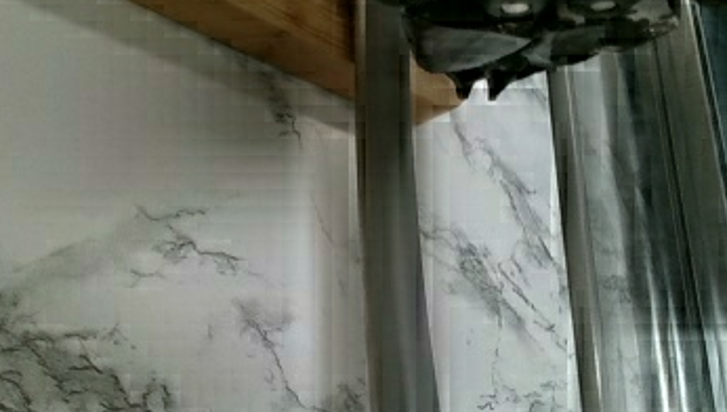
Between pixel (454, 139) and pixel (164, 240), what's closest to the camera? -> pixel (164, 240)
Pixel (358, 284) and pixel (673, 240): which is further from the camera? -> pixel (673, 240)
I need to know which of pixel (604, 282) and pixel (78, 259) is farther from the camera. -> pixel (604, 282)
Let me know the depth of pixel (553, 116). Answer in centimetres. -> 31.4
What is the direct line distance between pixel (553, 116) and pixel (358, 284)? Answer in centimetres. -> 15.2
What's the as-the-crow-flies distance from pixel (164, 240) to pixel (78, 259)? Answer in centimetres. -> 2.3
